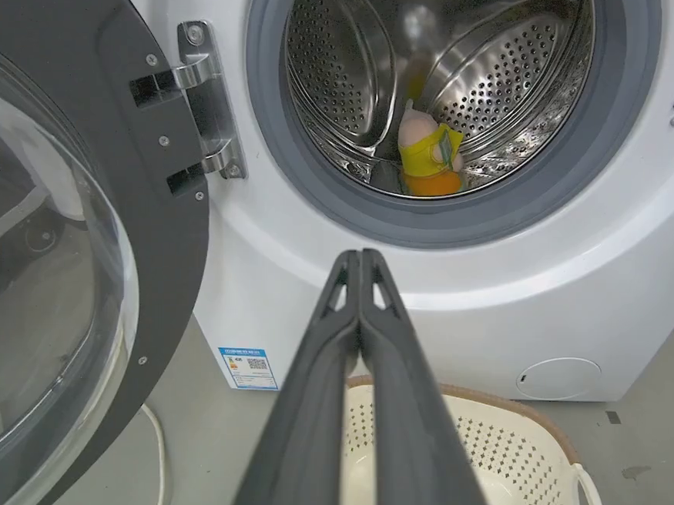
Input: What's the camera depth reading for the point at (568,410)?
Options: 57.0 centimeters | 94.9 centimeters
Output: 57.0 centimeters
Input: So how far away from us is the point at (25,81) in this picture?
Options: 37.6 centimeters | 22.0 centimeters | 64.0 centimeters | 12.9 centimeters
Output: 22.0 centimeters
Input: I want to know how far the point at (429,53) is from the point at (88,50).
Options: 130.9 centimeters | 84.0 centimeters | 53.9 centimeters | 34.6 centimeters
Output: 53.9 centimeters
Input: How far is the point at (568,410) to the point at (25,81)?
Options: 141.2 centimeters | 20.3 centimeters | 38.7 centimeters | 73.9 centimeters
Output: 73.9 centimeters
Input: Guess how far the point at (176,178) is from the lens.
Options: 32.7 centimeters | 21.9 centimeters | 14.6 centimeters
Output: 32.7 centimeters
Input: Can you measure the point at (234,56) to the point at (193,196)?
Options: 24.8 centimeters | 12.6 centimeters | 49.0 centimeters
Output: 12.6 centimeters
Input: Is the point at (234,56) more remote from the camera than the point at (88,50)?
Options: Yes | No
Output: Yes
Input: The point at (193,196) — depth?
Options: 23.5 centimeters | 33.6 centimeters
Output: 33.6 centimeters
